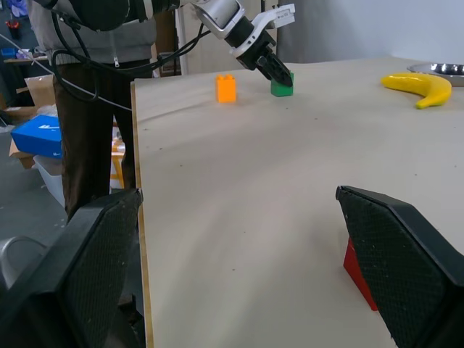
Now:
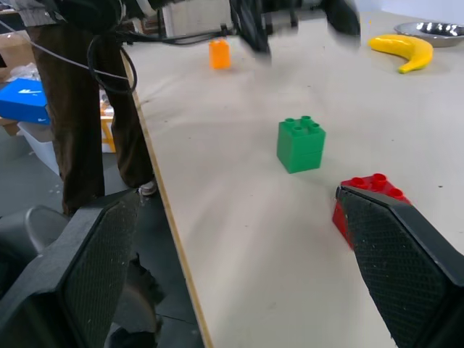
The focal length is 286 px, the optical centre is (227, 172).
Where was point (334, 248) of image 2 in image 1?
[345, 301]
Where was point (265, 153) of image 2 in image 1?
[265, 183]
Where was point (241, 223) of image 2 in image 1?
[227, 263]
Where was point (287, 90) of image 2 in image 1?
[294, 122]
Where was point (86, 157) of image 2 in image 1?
[93, 191]
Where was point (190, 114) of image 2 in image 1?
[188, 143]
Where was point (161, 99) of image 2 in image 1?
[161, 128]
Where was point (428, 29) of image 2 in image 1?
[443, 70]
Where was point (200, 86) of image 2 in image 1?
[203, 117]
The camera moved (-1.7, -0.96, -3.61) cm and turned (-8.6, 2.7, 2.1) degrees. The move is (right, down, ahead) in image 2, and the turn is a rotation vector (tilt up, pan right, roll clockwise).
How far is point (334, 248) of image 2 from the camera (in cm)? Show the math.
Same point in image 1: (345, 301)
Lens distortion: small
With the camera's turn undone = (345, 301) rotated by (8.6, -2.7, -2.1) degrees = (327, 247)
Shift in x = 327 - 334 = -7 px, too small to triangulate
Depth by eye ≈ 19.3 cm
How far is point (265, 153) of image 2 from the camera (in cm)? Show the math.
Same point in image 1: (265, 183)
Lens distortion: small
With the camera's turn undone = (265, 183) rotated by (8.6, -2.7, -2.1) degrees = (251, 139)
Shift in x = 251 - 265 = -14 px
Pixels from centre = 251 - 227 = 24 px
Depth = (focal length × move right - pixels from centre × move ahead) / shift = (286 × (-1.7) - 24 × (-3.61)) / (-14) = (-486.2 - (-86.64)) / (-14) = -399.56 / (-14) = 28.5 cm
